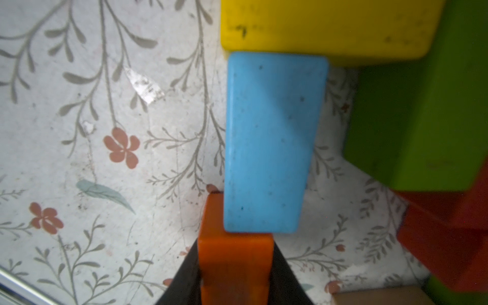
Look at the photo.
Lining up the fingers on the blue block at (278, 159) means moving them 0.013 m to the right and 0.060 m up.
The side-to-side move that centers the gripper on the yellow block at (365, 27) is 0.033 m to the right.
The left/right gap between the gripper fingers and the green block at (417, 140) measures 0.057 m to the right.
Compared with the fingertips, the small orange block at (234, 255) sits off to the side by 0.001 m to the left.
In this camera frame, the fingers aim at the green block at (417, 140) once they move up.
